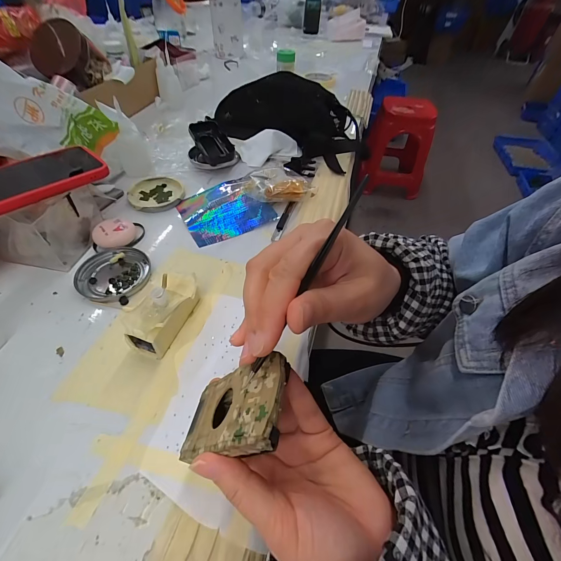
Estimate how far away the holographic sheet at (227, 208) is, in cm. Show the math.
Edges: (191, 236), (272, 204)
Real size ≈ 12.9 cm
Apparent size = √((272 − 191)² + (236 − 204)²) = 87 px
Focal length ≈ 290 px
Depth = focal length × real size ÷ apparent size = 290 × 12.9 ÷ 87 = 43.0 cm
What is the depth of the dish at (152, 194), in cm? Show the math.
Edges: (127, 198), (184, 191)
Real size ≈ 8.9 cm
Apparent size = √((184 − 127)² + (198 − 191)²) = 57 px
Depth = focal length × real size ÷ apparent size = 290 × 8.9 ÷ 57 = 45.3 cm
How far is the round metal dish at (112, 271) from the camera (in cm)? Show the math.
Edges: (73, 282), (151, 270)
Real size ≈ 9.3 cm
Apparent size = √((151 − 73)² + (282 − 270)²) = 79 px
Depth = focal length × real size ÷ apparent size = 290 × 9.3 ÷ 79 = 34.1 cm
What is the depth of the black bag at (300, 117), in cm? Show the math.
Edges: (230, 91), (365, 158)
Real size ≈ 29.1 cm
Apparent size = √((365 − 230)² + (158 − 91)²) = 151 px
Depth = focal length × real size ÷ apparent size = 290 × 29.1 ÷ 151 = 55.9 cm
